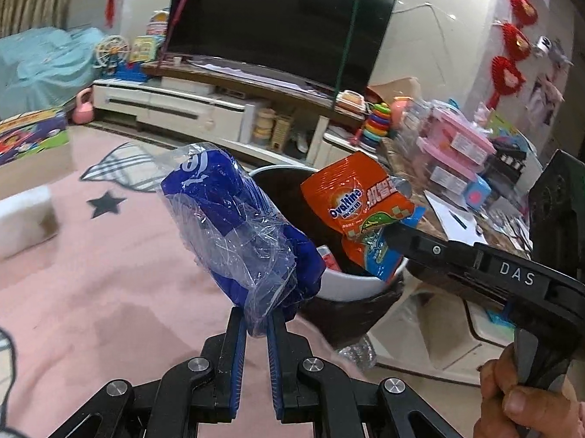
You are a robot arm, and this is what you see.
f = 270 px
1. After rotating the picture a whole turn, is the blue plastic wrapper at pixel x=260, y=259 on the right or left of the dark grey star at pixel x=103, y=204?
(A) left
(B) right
(B) right
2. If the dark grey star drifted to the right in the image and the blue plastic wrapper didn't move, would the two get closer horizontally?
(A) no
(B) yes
(B) yes
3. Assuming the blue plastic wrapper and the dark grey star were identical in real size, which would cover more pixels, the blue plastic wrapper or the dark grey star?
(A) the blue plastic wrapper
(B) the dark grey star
(A) the blue plastic wrapper
